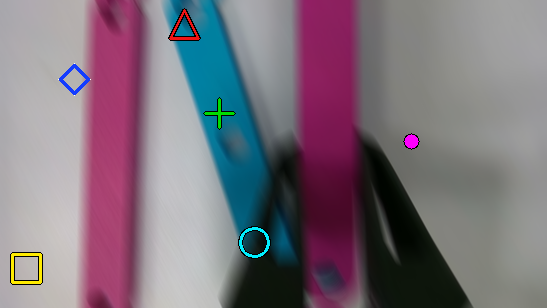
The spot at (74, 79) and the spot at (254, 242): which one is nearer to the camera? the spot at (254, 242)
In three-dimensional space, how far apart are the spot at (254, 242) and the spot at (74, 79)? 10.6cm
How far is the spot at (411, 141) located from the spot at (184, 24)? 9.4cm
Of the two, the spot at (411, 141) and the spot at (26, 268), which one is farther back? the spot at (26, 268)
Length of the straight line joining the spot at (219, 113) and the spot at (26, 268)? 10.5cm
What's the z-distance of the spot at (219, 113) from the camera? 12.8cm
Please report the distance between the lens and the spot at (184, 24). 12.9cm
